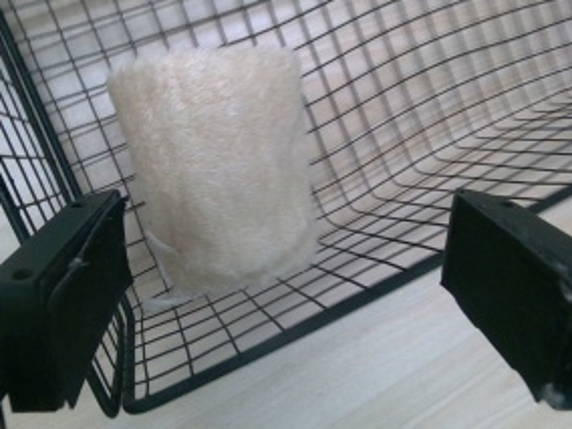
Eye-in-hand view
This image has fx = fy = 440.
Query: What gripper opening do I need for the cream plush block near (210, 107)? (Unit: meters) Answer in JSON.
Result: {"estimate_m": 0.056}
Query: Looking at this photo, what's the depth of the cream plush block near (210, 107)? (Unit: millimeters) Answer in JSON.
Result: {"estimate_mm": 128}
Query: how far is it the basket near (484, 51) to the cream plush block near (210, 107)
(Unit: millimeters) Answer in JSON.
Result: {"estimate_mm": 177}
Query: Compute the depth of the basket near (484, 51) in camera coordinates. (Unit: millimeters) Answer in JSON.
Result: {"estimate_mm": 229}
